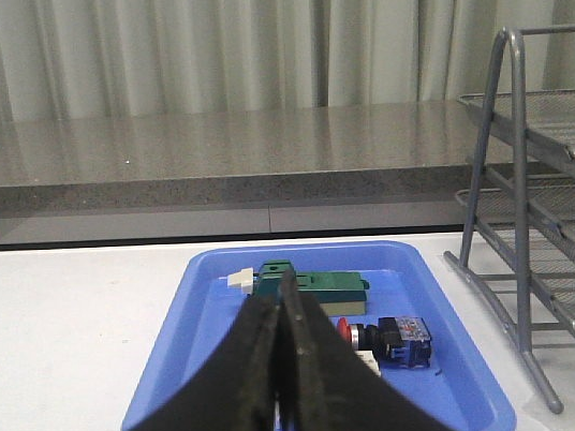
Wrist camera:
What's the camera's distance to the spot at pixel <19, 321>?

Looking through the camera, the spot at pixel <19, 321> is about 55.8 cm away.

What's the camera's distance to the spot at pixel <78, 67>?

Looking through the camera, the spot at pixel <78, 67> is about 123.1 cm away.

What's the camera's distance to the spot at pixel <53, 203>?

Looking through the camera, the spot at pixel <53, 203> is about 72.4 cm away.

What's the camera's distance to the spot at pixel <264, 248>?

Looking through the camera, the spot at pixel <264, 248> is about 62.7 cm away.

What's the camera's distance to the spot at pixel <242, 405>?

Looking through the camera, the spot at pixel <242, 405> is about 7.3 cm away.

